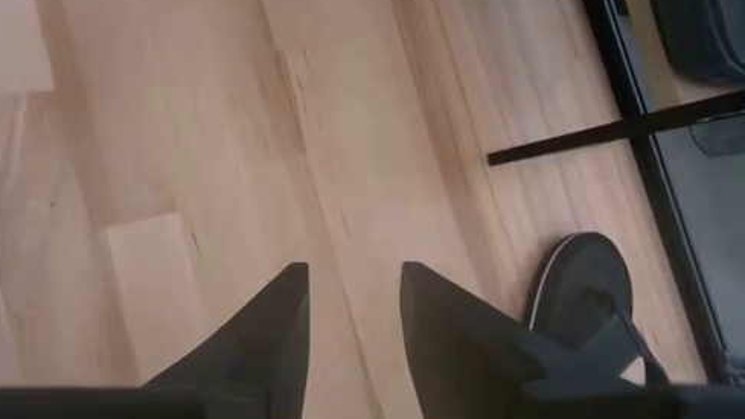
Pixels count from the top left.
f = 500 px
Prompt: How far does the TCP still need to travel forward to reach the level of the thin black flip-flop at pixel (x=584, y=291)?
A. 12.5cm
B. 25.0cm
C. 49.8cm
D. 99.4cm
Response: B

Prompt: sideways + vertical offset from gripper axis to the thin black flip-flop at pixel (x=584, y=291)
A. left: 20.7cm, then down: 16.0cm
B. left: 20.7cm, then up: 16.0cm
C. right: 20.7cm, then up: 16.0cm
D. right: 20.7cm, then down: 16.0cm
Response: D

